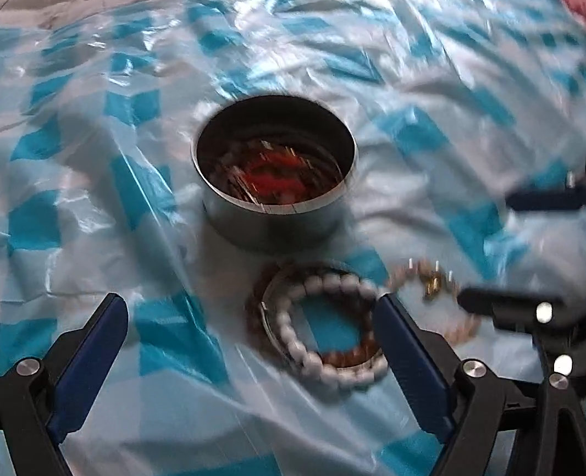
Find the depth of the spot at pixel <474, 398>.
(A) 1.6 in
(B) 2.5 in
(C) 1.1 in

(B) 2.5 in

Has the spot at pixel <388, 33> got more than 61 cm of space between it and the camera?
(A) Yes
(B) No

(B) No

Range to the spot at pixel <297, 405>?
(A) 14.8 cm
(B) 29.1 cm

(A) 14.8 cm

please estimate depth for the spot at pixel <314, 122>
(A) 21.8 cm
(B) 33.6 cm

(A) 21.8 cm

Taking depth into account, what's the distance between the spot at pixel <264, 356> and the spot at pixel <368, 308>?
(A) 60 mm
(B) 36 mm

(A) 60 mm

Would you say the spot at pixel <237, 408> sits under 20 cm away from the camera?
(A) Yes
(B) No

(A) Yes

